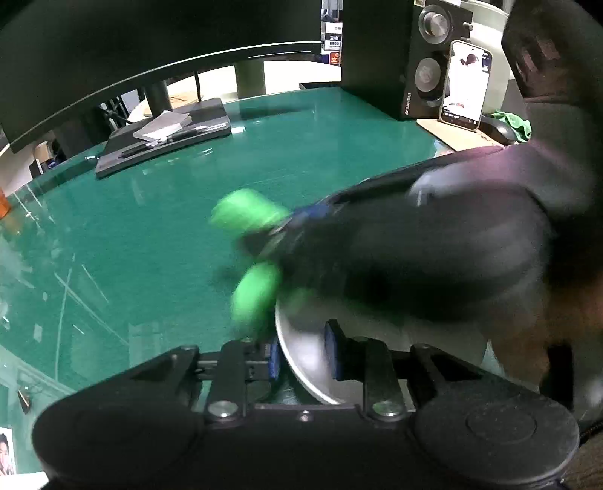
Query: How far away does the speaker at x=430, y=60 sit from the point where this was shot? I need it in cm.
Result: 33.5
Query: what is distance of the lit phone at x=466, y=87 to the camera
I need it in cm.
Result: 34.8
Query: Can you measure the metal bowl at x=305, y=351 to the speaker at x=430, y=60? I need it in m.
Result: 0.462
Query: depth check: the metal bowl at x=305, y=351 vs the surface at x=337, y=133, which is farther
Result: surface at x=337, y=133
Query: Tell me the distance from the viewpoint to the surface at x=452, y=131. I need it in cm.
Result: 38.8
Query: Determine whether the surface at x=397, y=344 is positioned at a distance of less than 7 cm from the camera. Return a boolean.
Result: False
